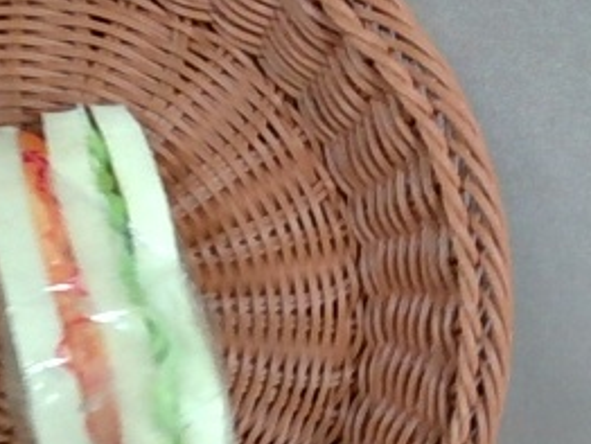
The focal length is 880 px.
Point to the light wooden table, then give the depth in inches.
not in frame

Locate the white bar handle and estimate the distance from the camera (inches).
can't see any white bar handle

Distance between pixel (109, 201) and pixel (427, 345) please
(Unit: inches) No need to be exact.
4

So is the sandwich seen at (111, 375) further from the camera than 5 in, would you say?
yes

